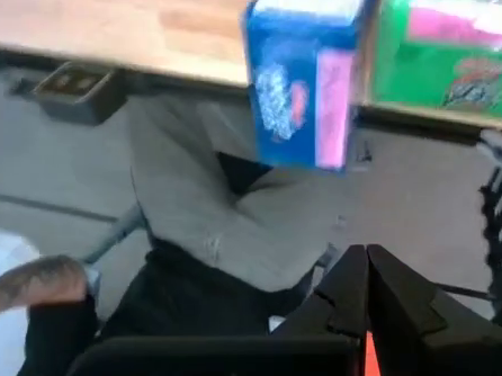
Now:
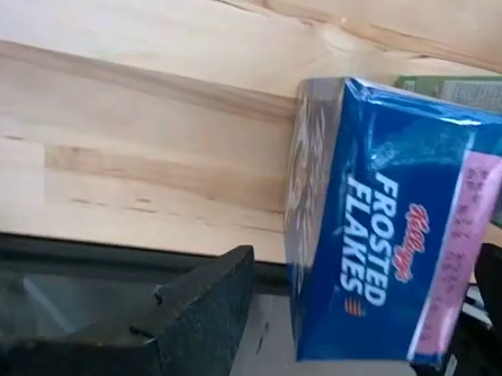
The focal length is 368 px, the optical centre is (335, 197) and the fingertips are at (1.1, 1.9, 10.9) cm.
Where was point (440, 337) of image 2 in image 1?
[336, 156]
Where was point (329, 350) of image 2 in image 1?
[273, 157]
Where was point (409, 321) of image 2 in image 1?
[309, 147]
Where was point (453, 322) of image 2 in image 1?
[339, 150]
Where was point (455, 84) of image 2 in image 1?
out of view
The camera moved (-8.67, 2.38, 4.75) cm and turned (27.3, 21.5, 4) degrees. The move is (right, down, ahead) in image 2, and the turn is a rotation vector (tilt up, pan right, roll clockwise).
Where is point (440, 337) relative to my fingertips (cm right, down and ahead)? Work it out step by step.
Same point in image 1: (336, 156)
Lens distortion: small
Corrected for the turn = (336, 156) rotated by (-27.3, -21.5, -4) degrees = (187, 350)
Shift in x = 187 - 440 = -253 px
Pixels from centre = 187 - 335 = -148 px
Depth = (focal length * move right - pixels from centre * move ahead) / shift = (368 * (-8.67) - (-148) * 4.75) / (-253) = (-3190.56 - (-703)) / (-253) = -2487.56 / (-253) = 9.8 cm
Right of the camera = (x - centre x) * depth / focal length = (440 - 335) * 9.8 / 368 = 2.8 cm
Down from the camera = (y - centre y) * depth / focal length = (337 - 197) * 9.8 / 368 = 3.7 cm
From the fingertips = (right, down, depth) - fingertips = (2.8, 3.7, 9.8) - (1.1, 1.9, 10.9) = (1.7, 1.8, -1.1) cm
Would closing now pinch that exact spot? maybe
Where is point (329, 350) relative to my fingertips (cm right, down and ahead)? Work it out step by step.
Same point in image 1: (273, 157)
Lens distortion: small
Corrected for the turn = (273, 157) rotated by (-27.3, -21.5, -4) degrees = (103, 361)
Shift in x = 103 - 329 = -226 px
Pixels from centre = 103 - 335 = -232 px
Depth = (focal length * move right - pixels from centre * move ahead) / shift = (368 * (-8.67) - (-232) * 4.75) / (-226) = (-3190.56 - (-1102)) / (-226) = -2088.56 / (-226) = 9.2 cm
Right of the camera = (x - centre x) * depth / focal length = (329 - 335) * 9.2 / 368 = -0.1 cm
Down from the camera = (y - centre y) * depth / focal length = (350 - 197) * 9.2 / 368 = 3.8 cm
From the fingertips = (right, down, depth) - fingertips = (-0.1, 3.8, 9.2) - (1.1, 1.9, 10.9) = (-1.2, 1.9, -1.7) cm
Would closing now pinch that exact spot? maybe
